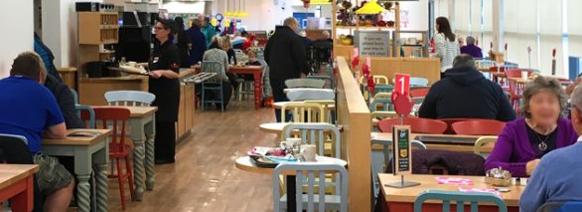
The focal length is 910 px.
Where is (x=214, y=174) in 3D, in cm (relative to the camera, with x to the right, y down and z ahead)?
(-73, 65, 860)

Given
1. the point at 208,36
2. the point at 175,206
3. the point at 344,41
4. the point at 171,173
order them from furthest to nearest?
the point at 208,36
the point at 344,41
the point at 171,173
the point at 175,206

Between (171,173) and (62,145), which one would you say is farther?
(171,173)

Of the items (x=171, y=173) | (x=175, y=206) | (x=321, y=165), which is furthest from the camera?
(x=171, y=173)

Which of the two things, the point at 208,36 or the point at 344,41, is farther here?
the point at 208,36

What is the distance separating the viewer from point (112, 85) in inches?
383

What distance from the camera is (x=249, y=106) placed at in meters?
15.5

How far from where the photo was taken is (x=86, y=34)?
10.0 m

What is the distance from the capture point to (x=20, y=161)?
5052mm

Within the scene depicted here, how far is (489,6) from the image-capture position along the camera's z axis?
65.1 feet

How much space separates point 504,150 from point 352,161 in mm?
736

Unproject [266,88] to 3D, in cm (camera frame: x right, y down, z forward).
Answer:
(-44, -32, 1648)

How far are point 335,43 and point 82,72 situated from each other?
4.75m

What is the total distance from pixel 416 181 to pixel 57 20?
21.1ft

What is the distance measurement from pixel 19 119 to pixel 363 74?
4852 mm

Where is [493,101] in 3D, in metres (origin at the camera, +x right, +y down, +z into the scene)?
(1.42, -0.04, 6.47)

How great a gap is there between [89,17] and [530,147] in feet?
21.9

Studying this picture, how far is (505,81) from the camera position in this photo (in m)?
13.7

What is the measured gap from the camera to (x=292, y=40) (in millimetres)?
11350

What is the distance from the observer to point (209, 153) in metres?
9.90

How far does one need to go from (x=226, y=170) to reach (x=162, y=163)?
30.4 inches

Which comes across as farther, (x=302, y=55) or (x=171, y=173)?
(x=302, y=55)

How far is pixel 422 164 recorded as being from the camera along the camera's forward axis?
4.46m
